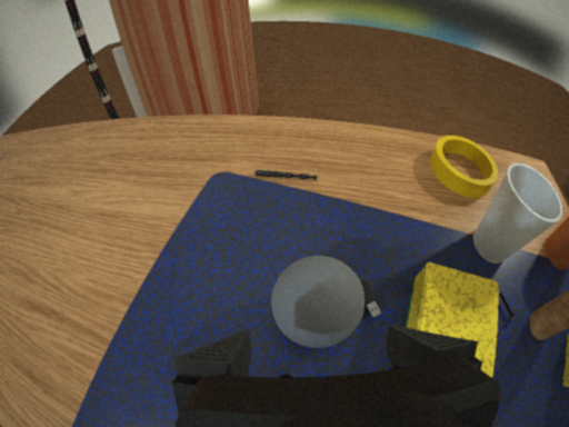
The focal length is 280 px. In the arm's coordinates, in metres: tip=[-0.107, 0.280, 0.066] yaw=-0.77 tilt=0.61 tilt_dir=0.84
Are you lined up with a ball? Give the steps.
Ball: at (318, 301)
Where the gripper would land if lowered vertically: (311, 363)
Offset right in the picture ≈ 0.001 m
Offset up in the picture ≈ 0.030 m
Picture right, in the arm's axes = (cos(yaw), sin(yaw)) = (cos(-0.77), sin(-0.77)) = (0.718, -0.696)
Picture up, in the arm's axes = (-sin(yaw), cos(yaw)) = (0.696, 0.718)
Move = offset right × picture right + offset up × picture up = 0.001 × (0.718, -0.696) + 0.030 × (0.696, 0.718) = (0.022, 0.021) m
New position = tip + move = (-0.107, 0.280) + (0.022, 0.021) = (-0.085, 0.301) m
Distance to move = √(0.022² + 0.021²) = 0.030 m
Lined up (within 0.02 m)? 0.030 ≥ 0.02, so no
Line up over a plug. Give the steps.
Plug: at (370, 300)
Where the gripper would land if lowered vertically: (311, 363)
Offset right in the picture ≈ 0.050 m
Offset up in the picture ≈ 0.047 m
Picture right, in the arm's axes = (cos(yaw), sin(yaw)) = (cos(-0.77), sin(-0.77)) = (0.718, -0.696)
Picture up, in the arm's axes = (-sin(yaw), cos(yaw)) = (0.696, 0.718)
Move = offset right × picture right + offset up × picture up = 0.050 × (0.718, -0.696) + 0.047 × (0.696, 0.718) = (0.069, -0.001) m
New position = tip + move = (-0.107, 0.280) + (0.069, -0.001) = (-0.038, 0.279) m
Distance to move = √(0.069² + (-0.001)²) = 0.069 m
Lined up to begin with (within 0.02 m)? 0.069 ≥ 0.02, so no
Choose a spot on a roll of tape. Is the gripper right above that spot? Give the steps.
Roll of tape: at (456, 178)
Where the gripper would land if lowered vertically: (311, 363)
Offset right in the picture ≈ 0.181 m
Offset up in the picture ≈ 0.178 m
Picture right, in the arm's axes = (cos(yaw), sin(yaw)) = (cos(-0.77), sin(-0.77)) = (0.718, -0.696)
Picture up, in the arm's axes = (-sin(yaw), cos(yaw)) = (0.696, 0.718)
Move = offset right × picture right + offset up × picture up = 0.181 × (0.718, -0.696) + 0.178 × (0.696, 0.718) = (0.254, 0.002) m
New position = tip + move = (-0.107, 0.280) + (0.254, 0.002) = (0.147, 0.282) m
Distance to move = √(0.254² + 0.002²) = 0.254 m
Lined up (within 0.02 m)? 0.254 ≥ 0.02, so no
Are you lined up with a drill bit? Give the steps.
Drill bit: at (283, 175)
Where the gripper would land if lowered vertically: (311, 363)
Offset right in the picture ≈ -0.021 m
Offset up in the picture ≈ 0.197 m
Picture right, in the arm's axes = (cos(yaw), sin(yaw)) = (cos(-0.77), sin(-0.77)) = (0.718, -0.696)
Picture up, in the arm's axes = (-sin(yaw), cos(yaw)) = (0.696, 0.718)
Move = offset right × picture right + offset up × picture up = -0.021 × (0.718, -0.696) + 0.197 × (0.696, 0.718) = (0.122, 0.156) m
New position = tip + move = (-0.107, 0.280) + (0.122, 0.156) = (0.015, 0.436) m
Distance to move = √(0.122² + 0.156²) = 0.198 m
Lined up (within 0.02 m)? 0.198 ≥ 0.02, so no
